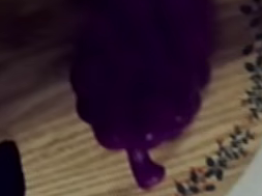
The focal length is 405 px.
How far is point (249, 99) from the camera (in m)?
0.225
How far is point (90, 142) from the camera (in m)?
0.216
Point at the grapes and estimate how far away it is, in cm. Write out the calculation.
Location: (144, 53)
Opposite edges: (85, 21), (209, 65)
Size in pixels = sqrt((209 - 85)^2 + (65 - 21)^2) = 132 px
True size ≈ 5.8 cm
Depth = focal length * true size / size in pixels = 405 * 5.8 / 132 = 17.8 cm
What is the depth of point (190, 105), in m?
0.179
